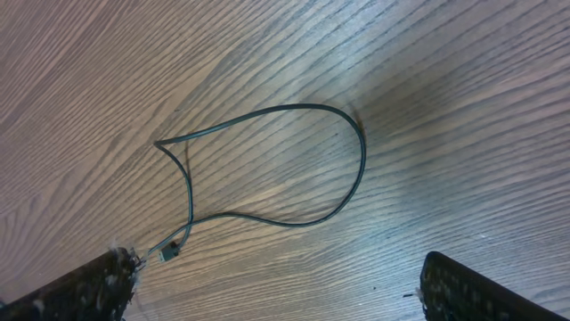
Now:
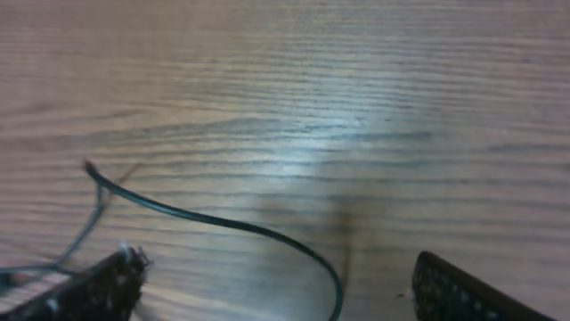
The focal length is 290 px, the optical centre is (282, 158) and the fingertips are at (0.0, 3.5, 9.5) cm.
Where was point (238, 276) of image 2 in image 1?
[290, 158]
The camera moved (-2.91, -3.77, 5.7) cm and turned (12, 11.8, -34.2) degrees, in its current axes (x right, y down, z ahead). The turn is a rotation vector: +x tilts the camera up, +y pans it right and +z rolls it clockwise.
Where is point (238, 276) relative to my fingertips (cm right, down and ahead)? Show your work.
Match in image 1: (290, 158)
Lens distortion: small
Without the rotation = (290, 158) rotated by (-12, -11.8, 34.2) degrees = (213, 204)
Shift in y = 204 - 276 = -72 px
Pixels from centre = 204 - 158 = 46 px
Depth = (focal length · move down - pixels from centre · move ahead) / shift = (290 · (-3.77) - 46 · 5.7) / (-72) = (-1093.3 - 262.2) / (-72) = -1355.5 / (-72) = 18.8 cm
Right of the camera = (x - centre x) · depth / focal length = (238 - 282) · 18.8 / 290 = -2.9 cm
Down from the camera = (y - centre y) · depth / focal length = (276 - 158) · 18.8 / 290 = 7.6 cm
From the fingertips = (right, down, depth) - fingertips = (-2.9, 7.6, 18.8) - (0.0, 3.5, 9.5) = (-2.9, 4.1, 9.3) cm
Would closing now pinch that exact spot? no
